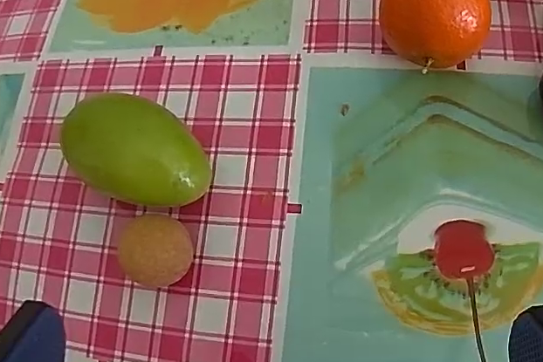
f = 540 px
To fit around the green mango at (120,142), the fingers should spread 3.5 cm.
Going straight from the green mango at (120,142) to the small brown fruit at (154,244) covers 3.5 cm.
